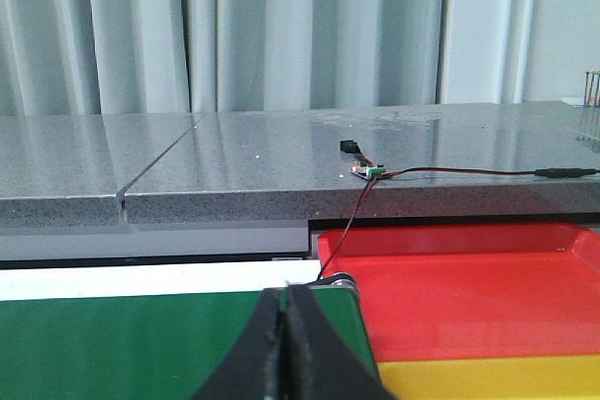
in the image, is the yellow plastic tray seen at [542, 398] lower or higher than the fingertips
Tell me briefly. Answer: The yellow plastic tray seen at [542, 398] is lower in the image.
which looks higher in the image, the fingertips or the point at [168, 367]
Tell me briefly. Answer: The fingertips are higher in the image.
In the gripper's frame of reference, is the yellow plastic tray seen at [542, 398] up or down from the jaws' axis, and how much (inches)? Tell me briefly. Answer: Move the gripper 8.0 in down.
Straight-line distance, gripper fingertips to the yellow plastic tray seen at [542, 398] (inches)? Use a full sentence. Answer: Measured at the fingertips, my distance to the yellow plastic tray seen at [542, 398] is 13.4 in.
